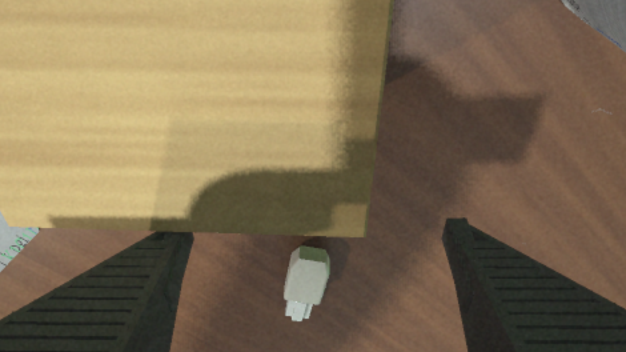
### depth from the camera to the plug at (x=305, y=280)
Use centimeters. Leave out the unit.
19.9

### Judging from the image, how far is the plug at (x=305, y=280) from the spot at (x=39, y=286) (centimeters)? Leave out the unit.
14.1

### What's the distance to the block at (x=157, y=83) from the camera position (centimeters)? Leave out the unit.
8.2

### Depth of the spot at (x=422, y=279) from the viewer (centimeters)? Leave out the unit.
21.3

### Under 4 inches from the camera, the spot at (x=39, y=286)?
No.

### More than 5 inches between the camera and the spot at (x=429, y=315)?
Yes.

